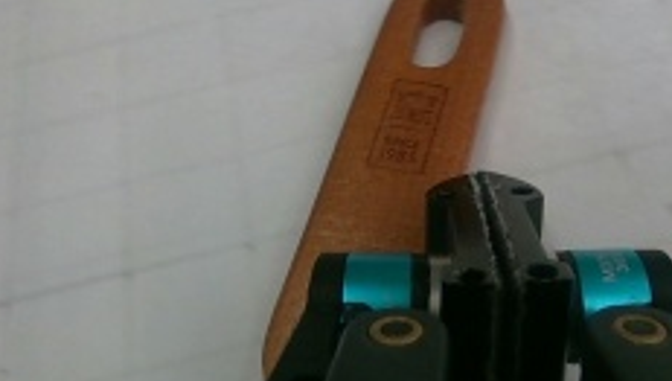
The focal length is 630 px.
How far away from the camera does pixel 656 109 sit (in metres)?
0.118

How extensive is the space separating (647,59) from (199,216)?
95 millimetres

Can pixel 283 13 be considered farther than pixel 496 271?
Yes

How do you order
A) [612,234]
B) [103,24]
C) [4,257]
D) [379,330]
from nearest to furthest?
[379,330], [612,234], [4,257], [103,24]

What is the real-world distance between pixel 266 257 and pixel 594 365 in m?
0.071

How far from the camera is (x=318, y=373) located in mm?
65

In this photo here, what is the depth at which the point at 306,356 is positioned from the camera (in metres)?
0.067

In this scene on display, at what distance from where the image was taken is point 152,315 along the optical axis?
0.117 m

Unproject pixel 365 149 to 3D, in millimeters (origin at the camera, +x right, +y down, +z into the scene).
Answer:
(6, -8, 121)

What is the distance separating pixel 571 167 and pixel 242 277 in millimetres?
64

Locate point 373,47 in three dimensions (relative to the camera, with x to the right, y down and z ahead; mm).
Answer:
(8, -30, 134)

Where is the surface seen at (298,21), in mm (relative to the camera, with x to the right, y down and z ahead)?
(-8, -38, 145)

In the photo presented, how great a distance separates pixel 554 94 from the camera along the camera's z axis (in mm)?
124

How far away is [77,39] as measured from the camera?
0.507 ft

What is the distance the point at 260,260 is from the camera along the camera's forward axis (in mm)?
118

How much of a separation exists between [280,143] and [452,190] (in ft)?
0.161

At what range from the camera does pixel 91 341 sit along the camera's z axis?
0.117 metres

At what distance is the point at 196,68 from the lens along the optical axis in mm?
144

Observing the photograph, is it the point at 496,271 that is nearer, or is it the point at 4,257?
the point at 496,271

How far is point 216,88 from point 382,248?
5.8 centimetres

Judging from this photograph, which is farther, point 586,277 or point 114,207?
point 114,207

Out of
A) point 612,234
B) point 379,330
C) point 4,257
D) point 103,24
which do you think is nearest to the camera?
point 379,330

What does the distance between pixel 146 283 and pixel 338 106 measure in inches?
1.99
